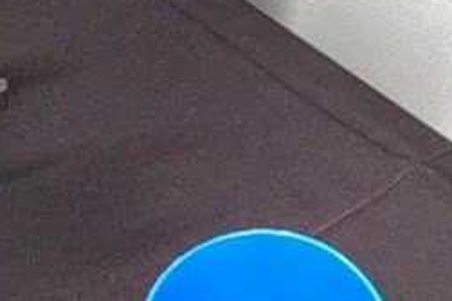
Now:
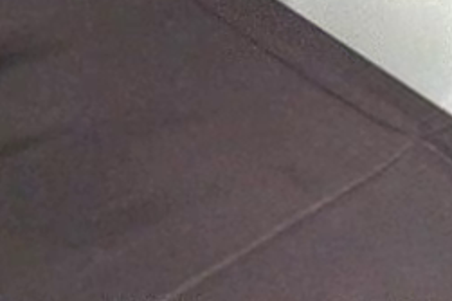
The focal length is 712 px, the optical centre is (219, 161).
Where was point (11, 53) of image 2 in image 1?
[29, 75]
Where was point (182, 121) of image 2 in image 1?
[193, 145]
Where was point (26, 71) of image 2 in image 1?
[42, 93]
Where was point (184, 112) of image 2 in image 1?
[194, 136]
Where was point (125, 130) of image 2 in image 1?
[138, 153]
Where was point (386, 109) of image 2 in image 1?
[388, 134]
